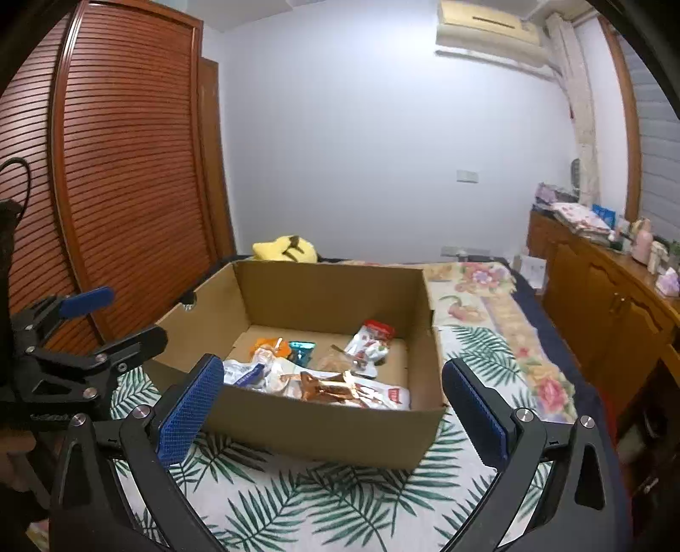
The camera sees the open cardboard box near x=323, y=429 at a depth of 18.6 centimetres.
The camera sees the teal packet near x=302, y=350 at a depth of 36.3 centimetres.
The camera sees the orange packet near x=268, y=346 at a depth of 38.0 centimetres.
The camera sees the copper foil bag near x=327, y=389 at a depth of 26.3 centimetres.
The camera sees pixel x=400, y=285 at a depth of 36.8 centimetres.
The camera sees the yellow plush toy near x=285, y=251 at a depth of 109.2 centimetres.
